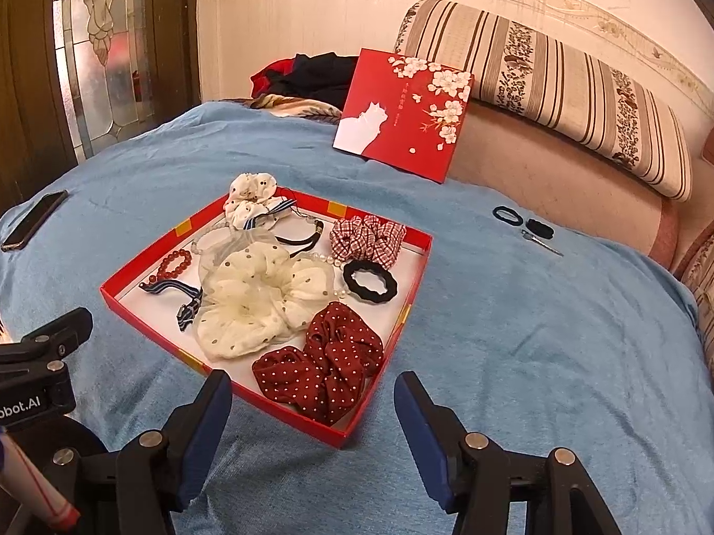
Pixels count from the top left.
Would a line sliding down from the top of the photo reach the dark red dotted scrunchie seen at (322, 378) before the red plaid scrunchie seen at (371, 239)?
No
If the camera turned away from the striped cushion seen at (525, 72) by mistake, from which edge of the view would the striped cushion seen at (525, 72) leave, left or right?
Right
